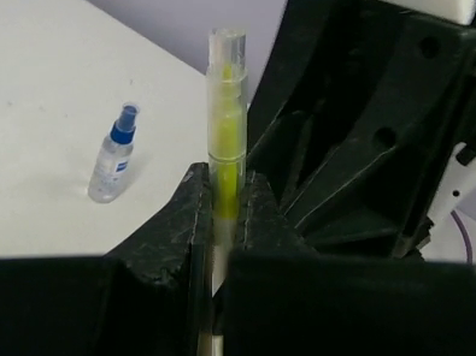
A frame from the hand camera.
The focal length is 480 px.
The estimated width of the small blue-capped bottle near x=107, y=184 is 30 millimetres.
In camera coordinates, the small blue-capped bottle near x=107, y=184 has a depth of 503 millimetres.
